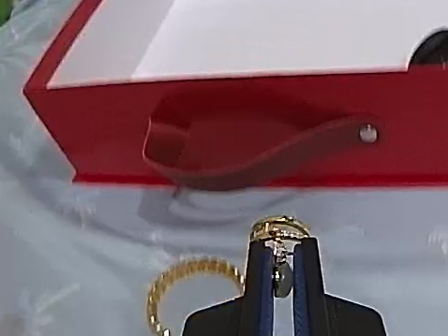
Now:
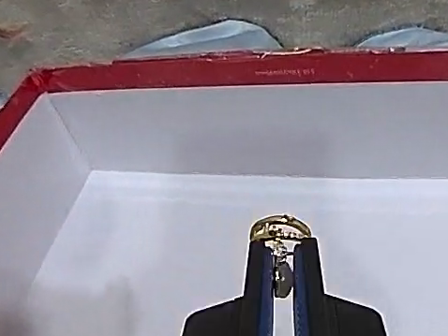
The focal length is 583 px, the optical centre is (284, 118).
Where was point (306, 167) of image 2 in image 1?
out of view
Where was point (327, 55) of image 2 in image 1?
out of view
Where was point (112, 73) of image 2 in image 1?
out of view
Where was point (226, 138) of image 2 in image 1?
out of view
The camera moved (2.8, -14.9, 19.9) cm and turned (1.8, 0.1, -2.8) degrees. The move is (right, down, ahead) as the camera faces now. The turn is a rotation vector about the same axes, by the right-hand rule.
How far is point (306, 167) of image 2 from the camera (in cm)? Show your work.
Same point in image 1: out of view, so can't triangulate
Depth ≈ 33.2 cm
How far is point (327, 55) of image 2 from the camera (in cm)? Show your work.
Same point in image 1: out of view, so can't triangulate
Depth ≈ 27.9 cm
